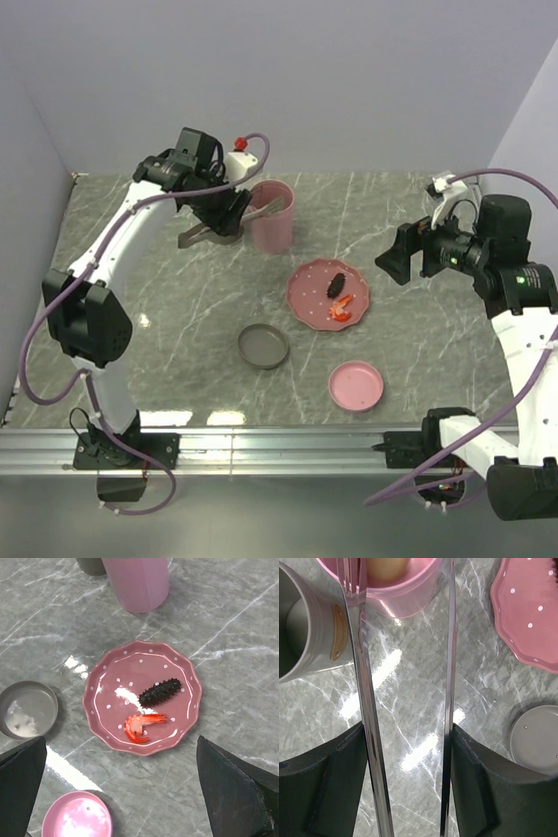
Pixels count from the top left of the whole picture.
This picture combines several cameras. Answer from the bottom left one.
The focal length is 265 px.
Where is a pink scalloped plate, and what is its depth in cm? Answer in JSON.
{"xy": [103, 700], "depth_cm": 45.9}
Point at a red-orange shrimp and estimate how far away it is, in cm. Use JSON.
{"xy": [141, 726], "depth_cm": 43.3}
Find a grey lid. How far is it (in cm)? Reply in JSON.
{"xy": [25, 709], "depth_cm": 48.5}
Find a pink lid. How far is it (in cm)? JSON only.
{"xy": [76, 830], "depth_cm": 41.8}
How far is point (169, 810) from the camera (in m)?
0.41
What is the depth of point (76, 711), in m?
0.47
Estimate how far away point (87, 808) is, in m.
0.43
